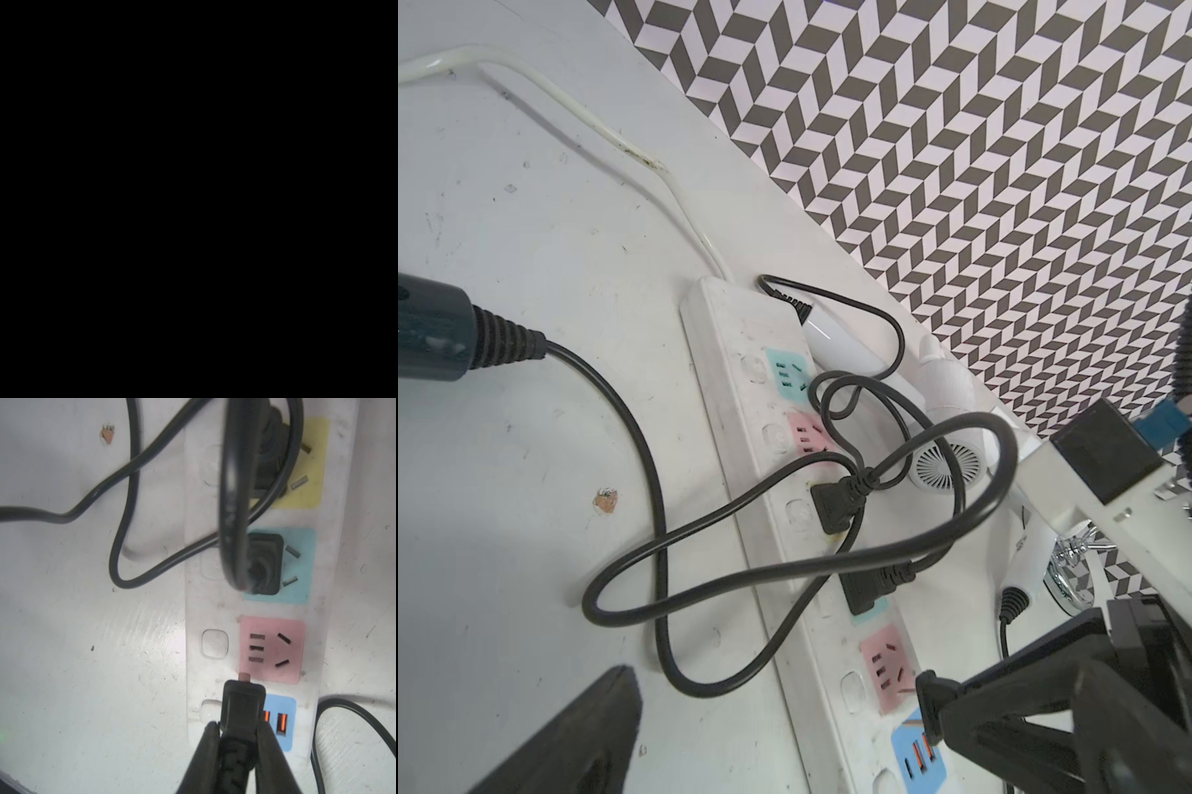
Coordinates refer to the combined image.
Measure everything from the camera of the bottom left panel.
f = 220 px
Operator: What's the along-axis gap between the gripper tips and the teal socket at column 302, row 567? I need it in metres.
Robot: about 0.045 m
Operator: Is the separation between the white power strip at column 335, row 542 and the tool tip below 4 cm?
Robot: no
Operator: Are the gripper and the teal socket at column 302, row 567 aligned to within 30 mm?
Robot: no
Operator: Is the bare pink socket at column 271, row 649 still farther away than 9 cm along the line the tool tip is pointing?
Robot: no
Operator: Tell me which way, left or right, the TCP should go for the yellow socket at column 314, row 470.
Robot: right
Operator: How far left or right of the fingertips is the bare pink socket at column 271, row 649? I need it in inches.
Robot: 0.9 in right
